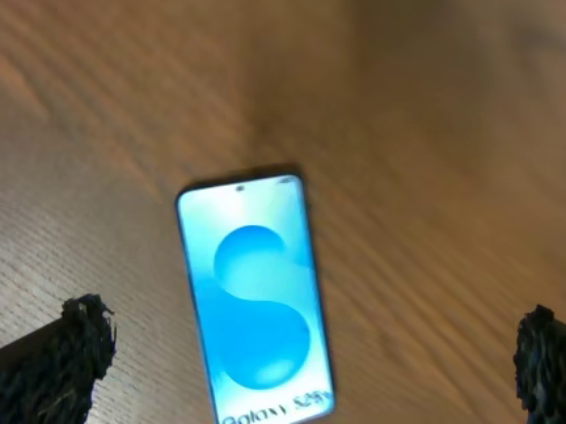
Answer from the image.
Must the jaws be moved left so they line up with the phone at x=244, y=223? Yes
what's the forward distance to the phone at x=244, y=223 from the fingertips along the approach axis
Measure in centimetres. Approximately 14.7 cm.
